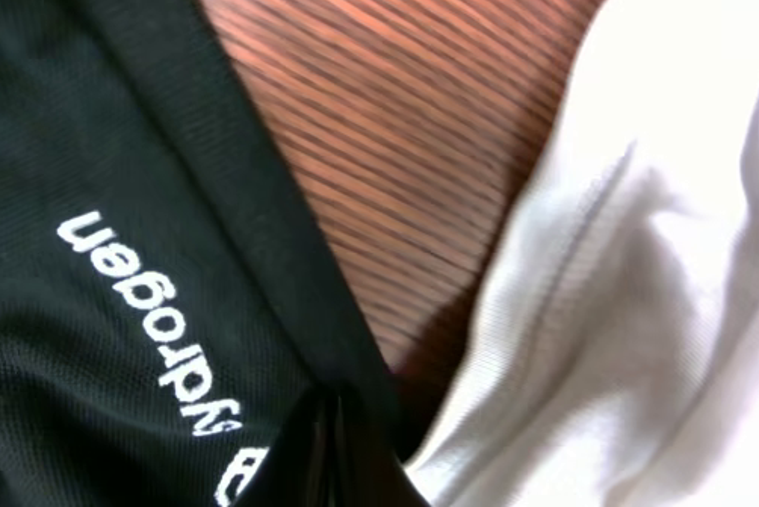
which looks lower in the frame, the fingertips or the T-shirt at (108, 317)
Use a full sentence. In the frame, the fingertips appear lower than the T-shirt at (108, 317).
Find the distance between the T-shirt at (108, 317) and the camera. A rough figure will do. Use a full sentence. From where the picture was taken, the T-shirt at (108, 317) is about 8 cm away.
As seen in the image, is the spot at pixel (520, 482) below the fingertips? Yes.
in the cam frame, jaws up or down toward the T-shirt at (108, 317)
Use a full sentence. Per the wrist feed, pointing the jaws at the T-shirt at (108, 317) needs a move up.
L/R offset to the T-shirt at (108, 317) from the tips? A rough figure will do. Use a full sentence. Compared with the fingertips, the T-shirt at (108, 317) sits off to the side by 4 cm to the left.
